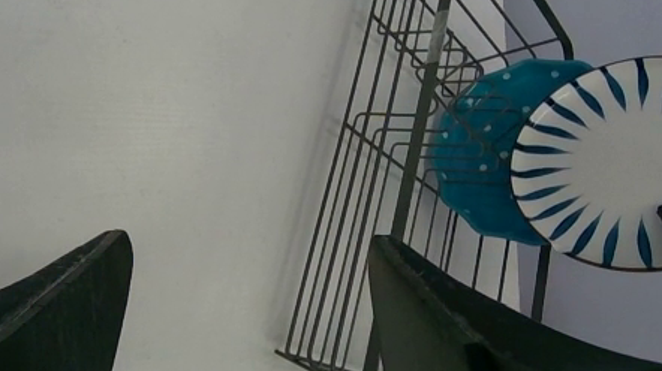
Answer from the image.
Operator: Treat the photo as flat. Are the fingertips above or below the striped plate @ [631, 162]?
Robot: Below.
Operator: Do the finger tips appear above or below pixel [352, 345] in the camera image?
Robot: Above.
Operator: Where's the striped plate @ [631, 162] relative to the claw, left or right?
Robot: Right.
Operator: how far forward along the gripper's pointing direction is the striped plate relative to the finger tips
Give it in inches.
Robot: 8.3 inches.
